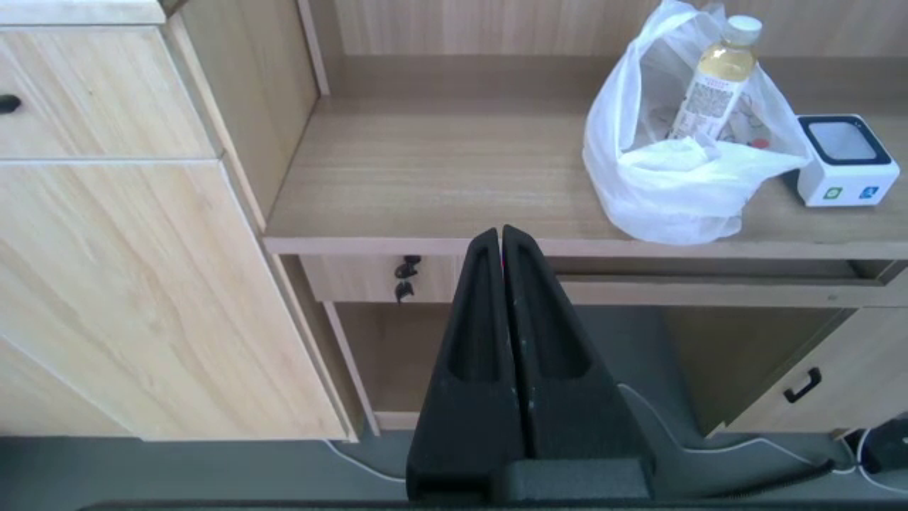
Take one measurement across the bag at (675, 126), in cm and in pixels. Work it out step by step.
Actual size ~ 23.0 cm
Edge pixels: (624, 52), (741, 223)
Apparent size = sqrt((741 - 624)**2 + (223 - 52)**2) = 207 px
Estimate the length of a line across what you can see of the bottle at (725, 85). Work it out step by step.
Actual size ~ 5.5 cm
Edge pixels: (697, 71), (741, 93)
Apparent size = sqrt((741 - 697)**2 + (93 - 71)**2) = 49 px
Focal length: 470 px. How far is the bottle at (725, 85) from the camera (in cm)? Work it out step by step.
Depth = focal length * actual size / apparent size = 470 * 5.5 / 49 = 52.8 cm
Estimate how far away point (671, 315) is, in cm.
111.4
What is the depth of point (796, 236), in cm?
51.1
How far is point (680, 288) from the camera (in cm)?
58.0
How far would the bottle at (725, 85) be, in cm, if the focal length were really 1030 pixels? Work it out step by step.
Depth = focal length * actual size / apparent size = 1030 * 5.5 / 49 = 115.6 cm
